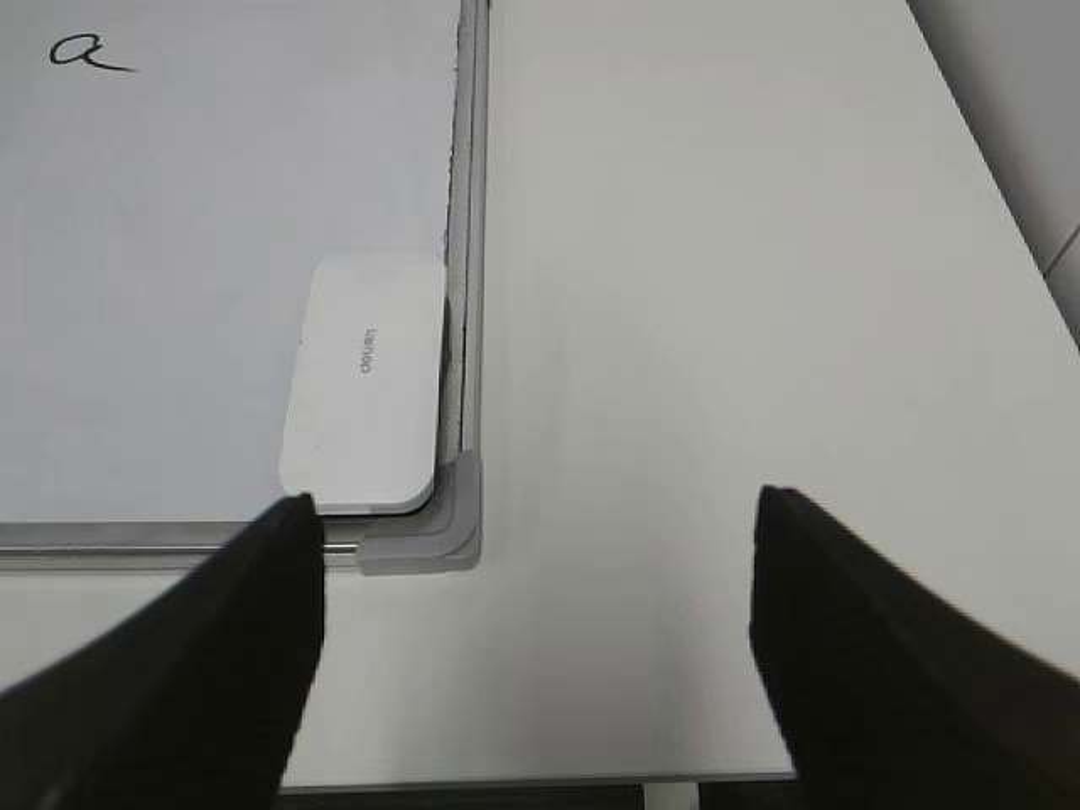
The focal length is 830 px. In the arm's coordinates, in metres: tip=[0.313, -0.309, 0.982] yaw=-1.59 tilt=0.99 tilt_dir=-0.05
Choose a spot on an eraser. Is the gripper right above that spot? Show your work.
Eraser: pixel (363, 385)
Where the gripper would land: (506, 754)
Error right in the picture ~ -0.060 m
Error up in the picture ~ 0.136 m
Picture right, in the arm's axes = (cos(yaw), sin(yaw)) = (cos(-1.59), sin(-1.59)) = (-0.019, -1.000)
Picture up, in the arm's axes = (-sin(yaw), cos(yaw)) = (1.000, -0.019)
Move = error right * picture right + error up * picture up = -0.060 * (-0.019, -1.000) + 0.136 * (1.000, -0.019) = (0.137, 0.057) m
Goal = tip + move = (0.313, -0.309) + (0.137, 0.057) = (0.450, -0.252) m
Distance to move = sqrt(0.137**2 + 0.057**2) = 0.148 m
Lined up (within 0.02 m)? 0.148 >= 0.02, so no
